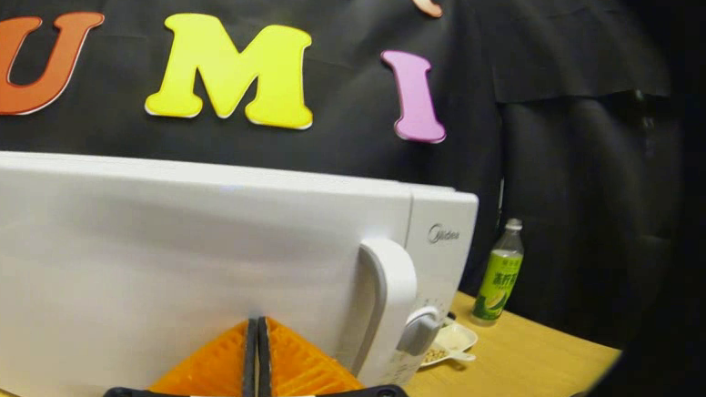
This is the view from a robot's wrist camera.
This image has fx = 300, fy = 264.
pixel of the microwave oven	(155, 270)
